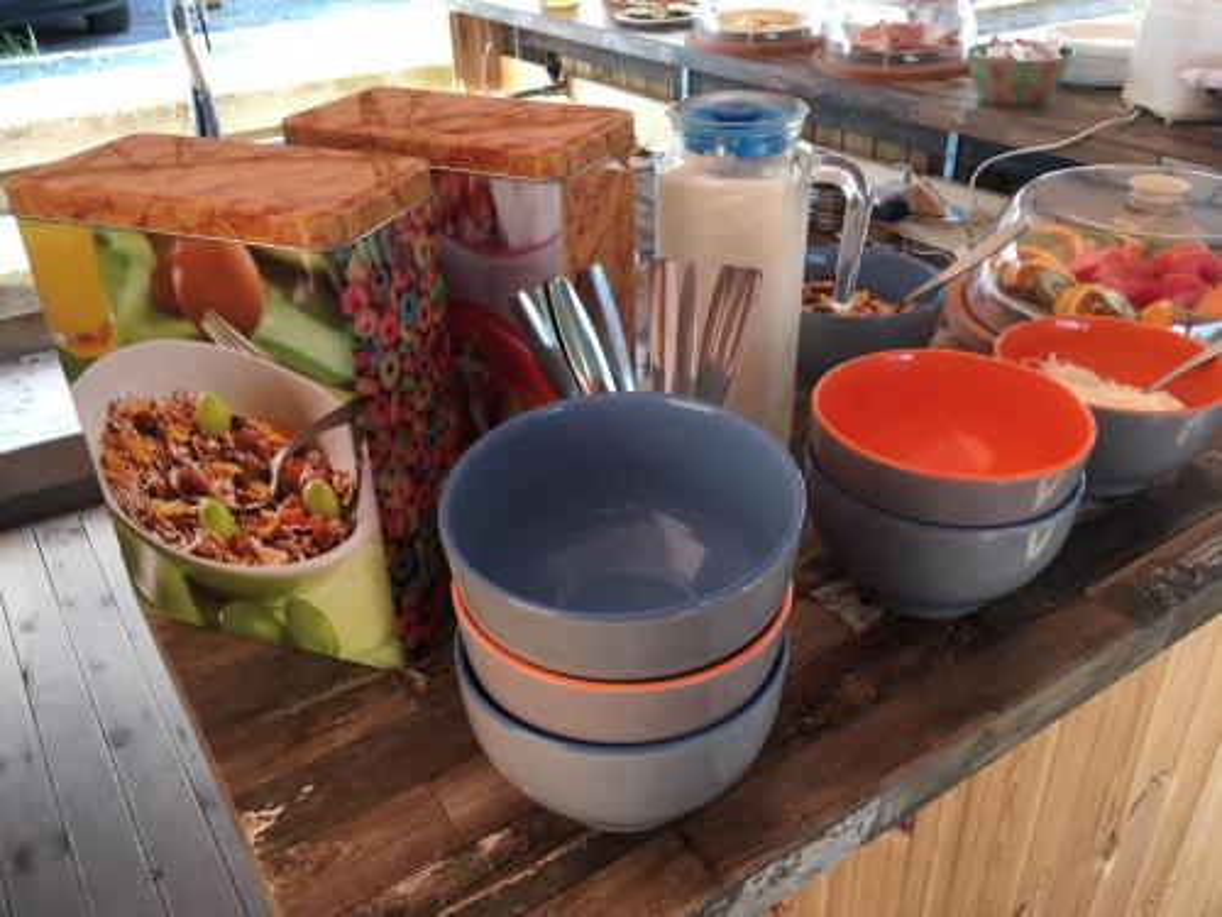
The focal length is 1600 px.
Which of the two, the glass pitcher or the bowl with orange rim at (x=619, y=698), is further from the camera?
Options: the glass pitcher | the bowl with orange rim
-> the glass pitcher
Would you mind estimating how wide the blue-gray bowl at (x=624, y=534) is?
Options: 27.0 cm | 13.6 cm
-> 13.6 cm
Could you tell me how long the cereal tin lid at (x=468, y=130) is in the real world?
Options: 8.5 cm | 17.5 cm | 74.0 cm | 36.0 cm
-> 17.5 cm
